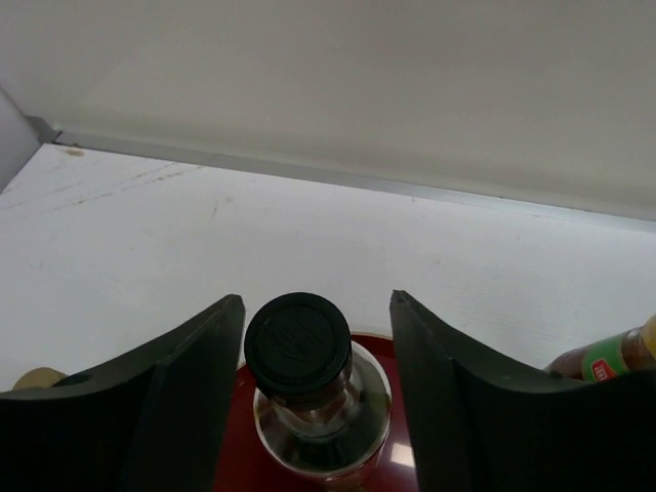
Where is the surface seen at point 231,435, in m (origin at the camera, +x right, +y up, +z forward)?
(-0.082, -0.155, 0.335)

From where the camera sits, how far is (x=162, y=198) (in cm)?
48.7

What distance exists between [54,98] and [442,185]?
1.699 ft

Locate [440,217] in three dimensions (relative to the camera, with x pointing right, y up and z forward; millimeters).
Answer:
(121, 35, 444)

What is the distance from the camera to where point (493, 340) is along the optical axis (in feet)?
1.205

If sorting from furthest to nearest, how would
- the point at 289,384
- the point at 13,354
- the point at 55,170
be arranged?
the point at 55,170 > the point at 13,354 > the point at 289,384

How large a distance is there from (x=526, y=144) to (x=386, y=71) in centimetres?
15.7

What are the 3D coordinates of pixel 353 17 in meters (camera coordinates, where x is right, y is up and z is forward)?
(0.019, 0.193, 0.332)

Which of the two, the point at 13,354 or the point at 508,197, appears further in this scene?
the point at 508,197

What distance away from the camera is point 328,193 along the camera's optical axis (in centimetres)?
47.3

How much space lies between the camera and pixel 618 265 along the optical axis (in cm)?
39.8

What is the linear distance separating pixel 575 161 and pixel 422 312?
0.373 metres

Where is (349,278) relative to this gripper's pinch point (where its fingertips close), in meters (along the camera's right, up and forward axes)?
(0.025, -0.010, 0.263)

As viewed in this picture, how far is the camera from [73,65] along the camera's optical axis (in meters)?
0.468

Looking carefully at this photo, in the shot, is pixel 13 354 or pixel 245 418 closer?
pixel 245 418

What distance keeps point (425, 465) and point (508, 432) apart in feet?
0.172

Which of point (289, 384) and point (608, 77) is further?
point (608, 77)

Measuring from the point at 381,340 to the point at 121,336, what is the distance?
25.4 cm

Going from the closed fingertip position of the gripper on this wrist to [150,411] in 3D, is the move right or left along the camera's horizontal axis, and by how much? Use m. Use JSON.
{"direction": "left", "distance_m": 0.028}

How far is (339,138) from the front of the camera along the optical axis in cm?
46.1

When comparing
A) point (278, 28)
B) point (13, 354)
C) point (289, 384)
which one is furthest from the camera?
point (13, 354)

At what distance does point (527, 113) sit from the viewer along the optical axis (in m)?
0.367

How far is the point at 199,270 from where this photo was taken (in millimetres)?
429

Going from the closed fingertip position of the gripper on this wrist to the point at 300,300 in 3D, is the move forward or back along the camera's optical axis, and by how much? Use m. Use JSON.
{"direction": "back", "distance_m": 0.026}

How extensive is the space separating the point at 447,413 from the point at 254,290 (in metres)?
0.349

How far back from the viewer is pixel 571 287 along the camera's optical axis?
0.389 meters

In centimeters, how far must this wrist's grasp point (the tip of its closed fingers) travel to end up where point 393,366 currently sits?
22.6
